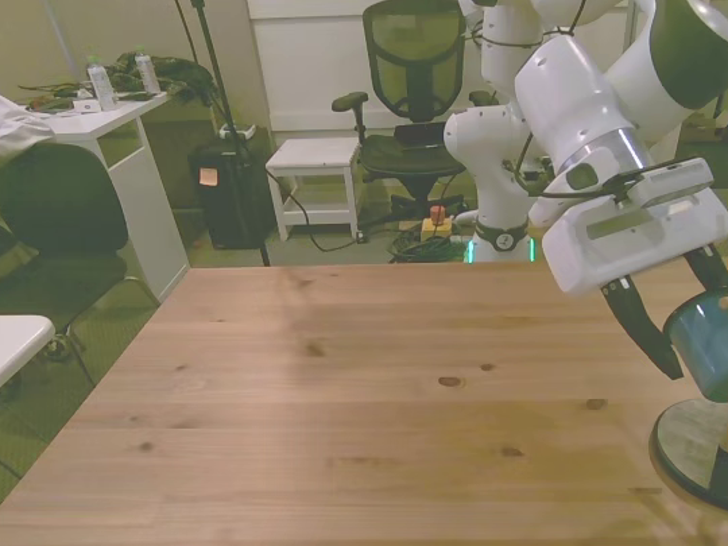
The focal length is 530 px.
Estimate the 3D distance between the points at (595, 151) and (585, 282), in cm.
12.4
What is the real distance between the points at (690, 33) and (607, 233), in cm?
19.9
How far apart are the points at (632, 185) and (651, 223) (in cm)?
4.0
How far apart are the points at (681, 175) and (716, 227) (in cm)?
6.1
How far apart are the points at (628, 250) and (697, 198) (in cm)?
11.2
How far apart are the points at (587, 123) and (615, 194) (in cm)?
7.3
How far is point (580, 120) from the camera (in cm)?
50.4
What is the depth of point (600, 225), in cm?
48.6
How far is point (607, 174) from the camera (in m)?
0.481
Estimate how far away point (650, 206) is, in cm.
50.8
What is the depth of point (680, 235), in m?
0.500
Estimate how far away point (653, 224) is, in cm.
49.7
